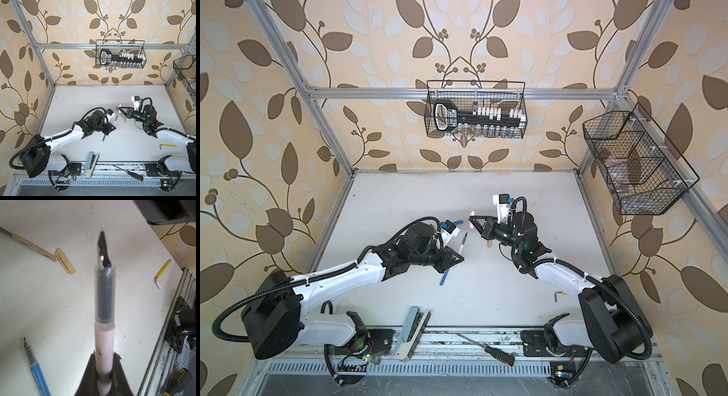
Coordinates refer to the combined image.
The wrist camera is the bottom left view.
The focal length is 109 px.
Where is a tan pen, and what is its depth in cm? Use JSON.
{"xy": [32, 245], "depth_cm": 21.4}
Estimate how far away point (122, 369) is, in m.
0.074
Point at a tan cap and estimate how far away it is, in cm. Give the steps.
Position in the image: (65, 260)
Edge pixels: (56, 249), (73, 273)
Apparent size = sqrt((73 - 56)**2 + (273 - 249)**2) = 29 px
Real size ~ 6.2 cm
Depth = focal length * real size / apparent size = 109 * 6.2 / 29 = 23.3 cm
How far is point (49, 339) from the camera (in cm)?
19.1
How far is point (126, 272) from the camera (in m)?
0.330
